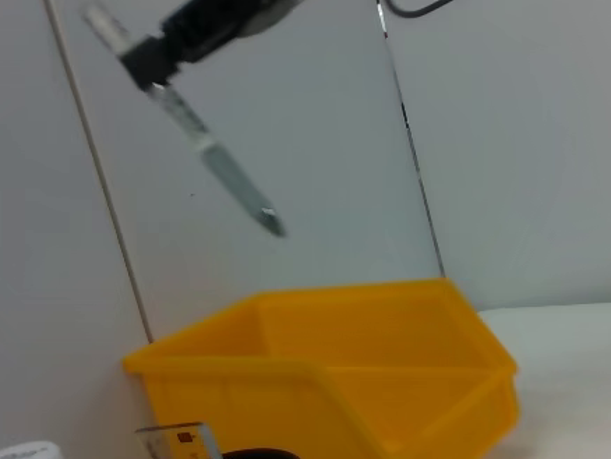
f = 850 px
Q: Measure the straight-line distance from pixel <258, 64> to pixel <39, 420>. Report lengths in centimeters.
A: about 35.3 centimeters
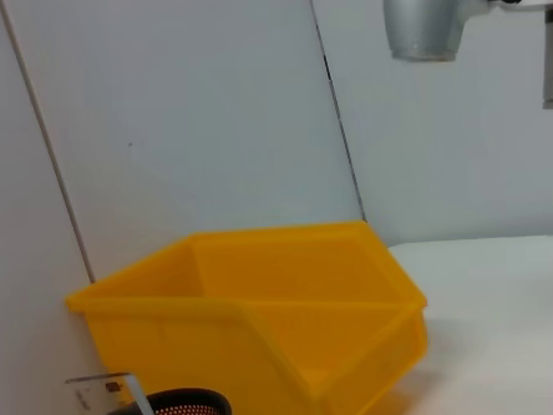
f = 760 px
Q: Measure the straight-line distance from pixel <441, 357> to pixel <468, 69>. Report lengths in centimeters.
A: about 34.0 centimeters
